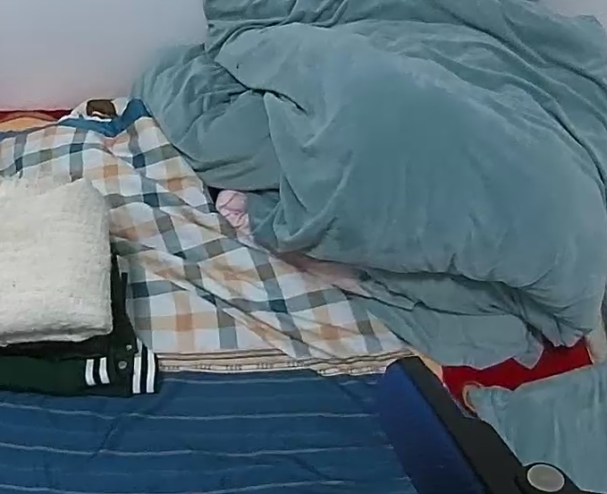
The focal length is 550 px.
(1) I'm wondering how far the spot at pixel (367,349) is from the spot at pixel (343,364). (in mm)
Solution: approx 65 millimetres
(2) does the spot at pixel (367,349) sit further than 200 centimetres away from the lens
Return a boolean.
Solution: false
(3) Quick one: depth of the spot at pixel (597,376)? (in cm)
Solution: 122.3 centimetres.
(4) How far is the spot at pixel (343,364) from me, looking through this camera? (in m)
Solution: The depth is 1.094 metres.
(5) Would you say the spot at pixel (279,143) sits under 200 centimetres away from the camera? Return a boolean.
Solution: true
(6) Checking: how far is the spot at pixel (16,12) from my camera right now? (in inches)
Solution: Approximately 41.2 inches.
